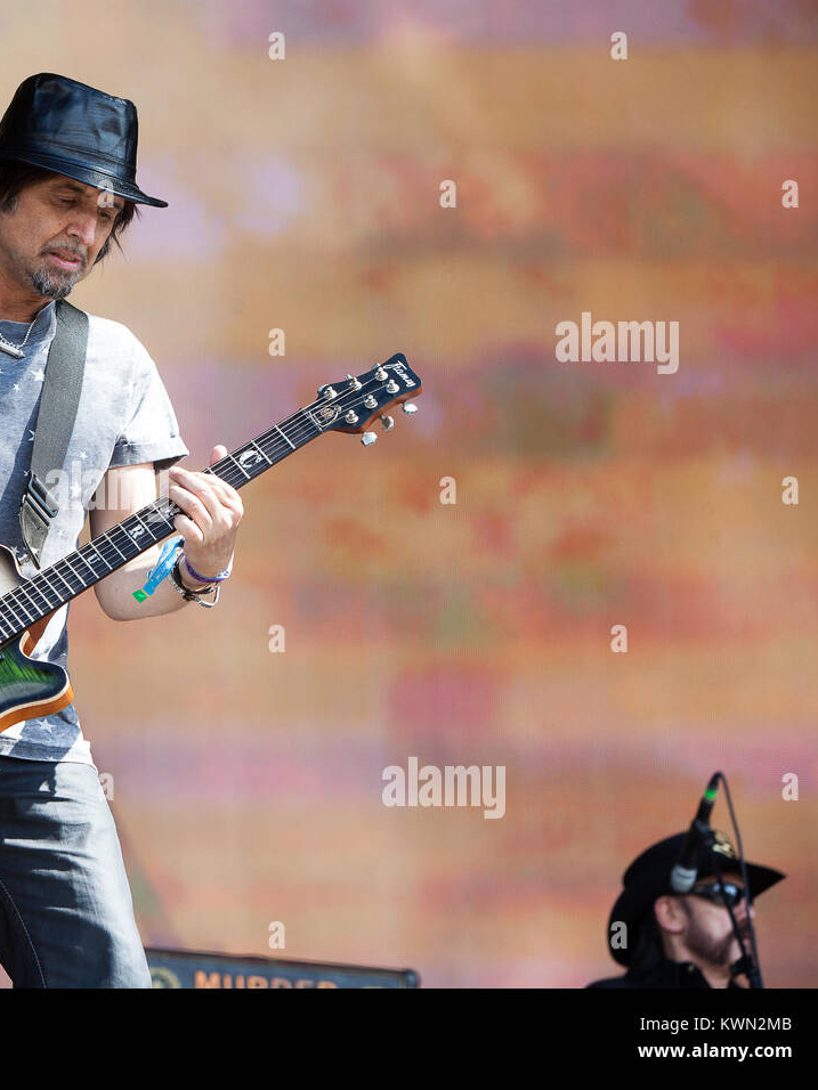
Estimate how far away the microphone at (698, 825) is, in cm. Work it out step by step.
Edge pixels: (722, 777), (674, 891)
Physical size across the line of sight ≈ 38.1 cm
Size in pixels = sqrt((722 - 674)^2 + (891 - 777)^2) = 124 px
Focal length ≈ 2610 px
Distance from the camera = focal length * physical size / size in pixels = 2610 * 38.1 / 124 = 801.9 cm
